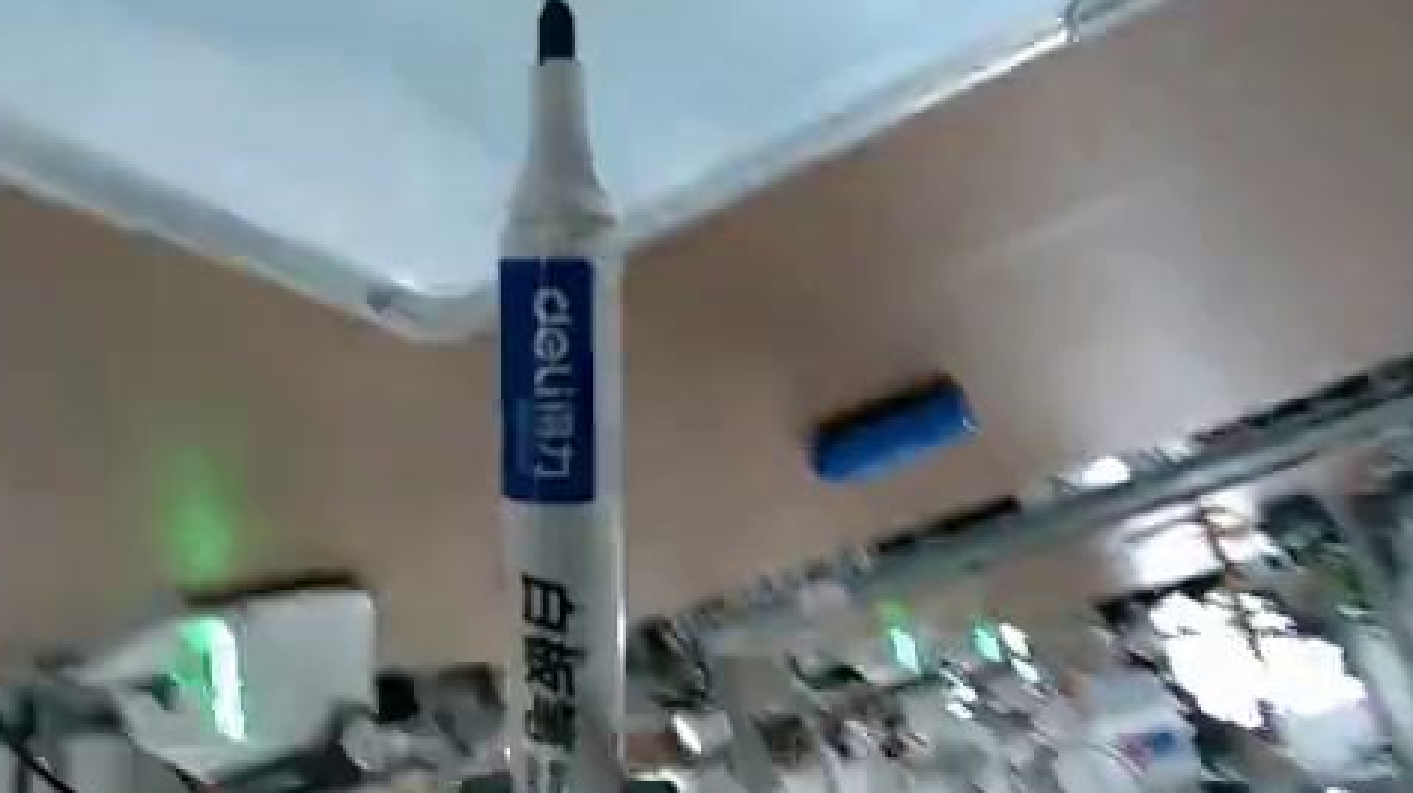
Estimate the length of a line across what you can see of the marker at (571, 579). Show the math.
True span ≈ 1.3 cm
Opposite edges: (510, 580), (621, 579)
Span in the image = √((621 - 510)² + (580 - 579)²) = 111 px
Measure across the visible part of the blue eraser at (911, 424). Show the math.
True span ≈ 11.2 cm
Opposite edges: (811, 462), (968, 404)
Span in the image = √((968 - 811)² + (462 - 404)²) = 167 px
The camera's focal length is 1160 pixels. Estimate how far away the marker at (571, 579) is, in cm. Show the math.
Distance from the camera = focal length × true span / span in the image = 1160 × 1.3 / 111 = 13.6 cm
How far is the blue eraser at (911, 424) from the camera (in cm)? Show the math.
Distance from the camera = focal length × true span / span in the image = 1160 × 11.2 / 167 = 77.8 cm
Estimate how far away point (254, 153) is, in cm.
31.6
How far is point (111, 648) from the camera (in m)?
0.790
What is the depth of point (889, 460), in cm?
78.1
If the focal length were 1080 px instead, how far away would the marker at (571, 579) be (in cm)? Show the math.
Distance from the camera = focal length × true span / span in the image = 1080 × 1.3 / 111 = 12.6 cm
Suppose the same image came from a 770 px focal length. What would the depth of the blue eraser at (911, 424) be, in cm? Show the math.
Distance from the camera = focal length × true span / span in the image = 770 × 11.2 / 167 = 51.6 cm
